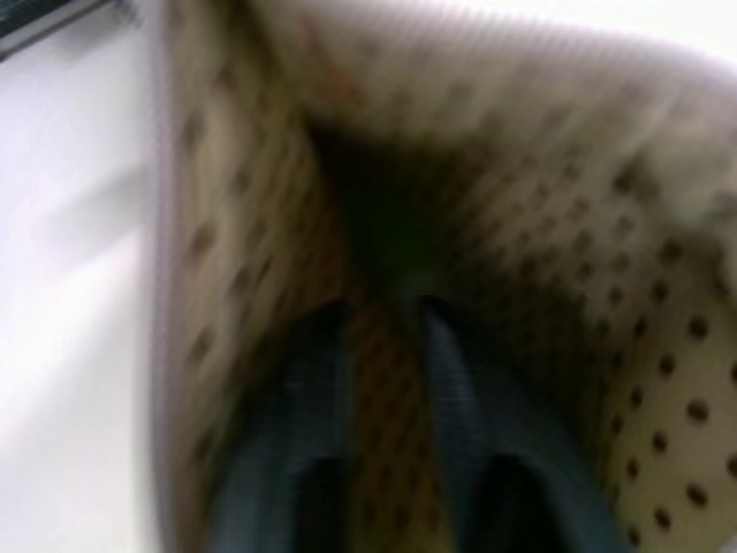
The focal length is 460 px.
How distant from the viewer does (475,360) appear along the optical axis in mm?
71

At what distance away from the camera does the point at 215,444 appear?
0.062m

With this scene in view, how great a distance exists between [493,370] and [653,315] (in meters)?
0.029

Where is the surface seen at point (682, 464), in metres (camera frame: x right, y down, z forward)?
(0.046, 0.027, 0.064)

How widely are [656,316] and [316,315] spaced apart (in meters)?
0.055

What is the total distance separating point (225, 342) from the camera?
0.064 metres

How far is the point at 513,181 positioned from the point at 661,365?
0.046 m

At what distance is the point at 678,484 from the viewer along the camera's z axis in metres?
0.064

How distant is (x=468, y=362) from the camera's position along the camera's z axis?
0.071 meters

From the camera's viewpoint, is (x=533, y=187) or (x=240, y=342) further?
(x=533, y=187)

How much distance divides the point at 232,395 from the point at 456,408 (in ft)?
0.107

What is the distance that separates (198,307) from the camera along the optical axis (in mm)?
61

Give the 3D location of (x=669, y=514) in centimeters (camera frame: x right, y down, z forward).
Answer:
(4.7, 3.6, 6.8)

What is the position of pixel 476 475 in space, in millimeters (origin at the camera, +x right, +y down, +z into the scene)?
(15, 27, 60)

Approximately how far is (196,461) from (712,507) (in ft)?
0.238

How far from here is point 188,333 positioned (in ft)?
0.198

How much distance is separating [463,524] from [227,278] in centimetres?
4.7

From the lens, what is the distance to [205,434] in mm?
61

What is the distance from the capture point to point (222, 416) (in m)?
0.063
